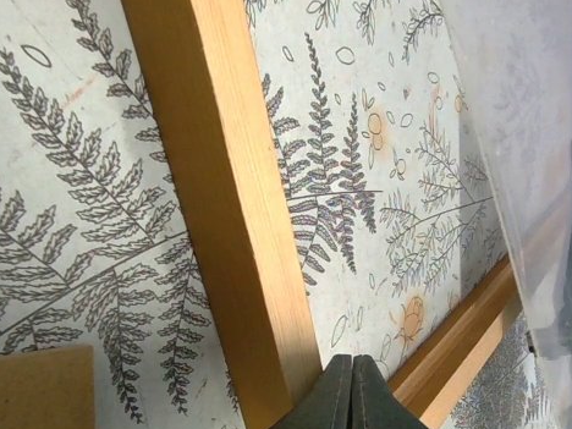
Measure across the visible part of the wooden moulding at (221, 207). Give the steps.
True size ≈ 2.4 cm
Endpoints: (185, 218), (282, 190)
Size in pixels = √((282 − 185)² + (218 − 190)²) = 101 px
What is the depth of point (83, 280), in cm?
10.6
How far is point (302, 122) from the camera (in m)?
0.158
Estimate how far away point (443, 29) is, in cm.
23.2
